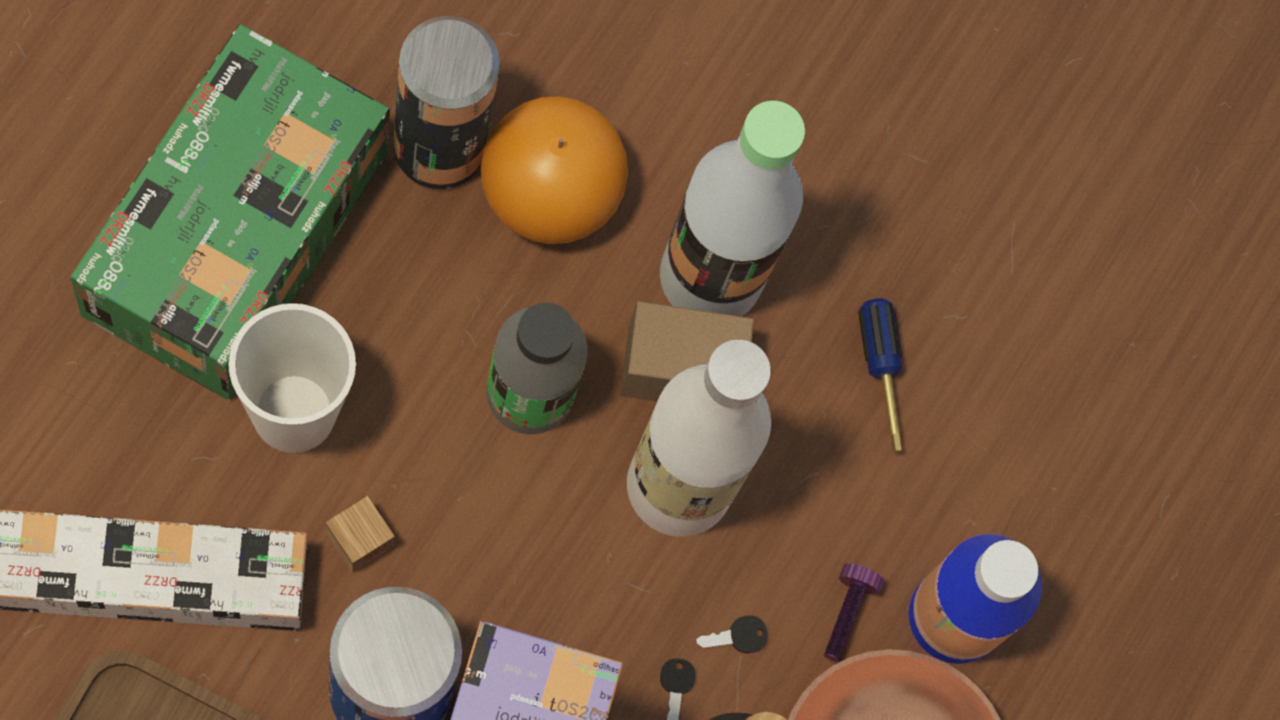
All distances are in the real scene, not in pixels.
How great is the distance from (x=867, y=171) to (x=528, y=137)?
0.22m

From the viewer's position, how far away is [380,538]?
4.920 ft

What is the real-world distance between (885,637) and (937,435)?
0.400ft

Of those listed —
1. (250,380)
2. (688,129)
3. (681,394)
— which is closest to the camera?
(681,394)

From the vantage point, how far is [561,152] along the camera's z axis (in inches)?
59.90

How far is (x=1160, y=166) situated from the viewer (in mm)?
1642

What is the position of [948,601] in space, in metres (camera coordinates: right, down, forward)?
(0.163, 0.127, 1.461)

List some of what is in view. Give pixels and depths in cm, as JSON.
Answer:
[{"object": "can", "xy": [444, 101], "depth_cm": 146.2}]

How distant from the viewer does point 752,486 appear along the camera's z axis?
155.9cm

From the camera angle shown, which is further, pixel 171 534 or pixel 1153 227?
pixel 1153 227

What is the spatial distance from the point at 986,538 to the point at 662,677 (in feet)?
0.64

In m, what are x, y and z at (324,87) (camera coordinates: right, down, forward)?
(-0.173, -0.150, 1.521)

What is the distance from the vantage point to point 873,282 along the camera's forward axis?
5.254ft

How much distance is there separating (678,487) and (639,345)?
10.8 cm

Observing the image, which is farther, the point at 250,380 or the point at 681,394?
the point at 250,380

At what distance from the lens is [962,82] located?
1.64 meters

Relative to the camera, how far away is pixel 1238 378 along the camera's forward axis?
5.281 ft

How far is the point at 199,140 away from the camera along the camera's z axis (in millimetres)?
1504
